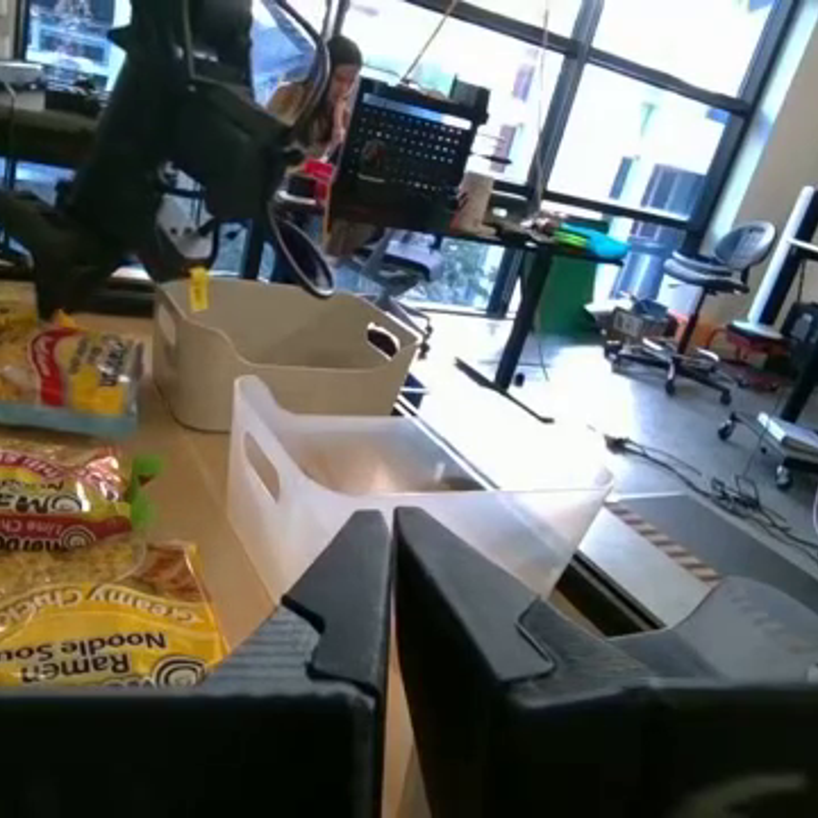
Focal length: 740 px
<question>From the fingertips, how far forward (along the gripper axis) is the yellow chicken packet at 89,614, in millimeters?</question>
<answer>150 mm from the fingertips.</answer>
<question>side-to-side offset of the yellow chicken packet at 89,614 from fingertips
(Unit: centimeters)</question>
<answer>10.5 cm to the left or so.</answer>
